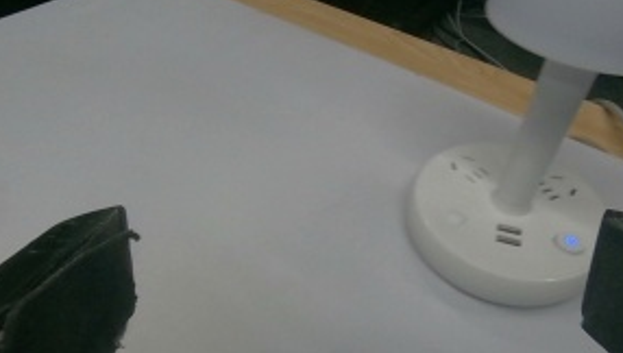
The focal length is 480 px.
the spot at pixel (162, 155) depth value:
36 cm
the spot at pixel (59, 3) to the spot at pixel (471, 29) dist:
163 cm
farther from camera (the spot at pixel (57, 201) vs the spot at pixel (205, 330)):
the spot at pixel (57, 201)
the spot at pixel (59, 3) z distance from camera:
54 cm
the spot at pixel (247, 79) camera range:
43 cm
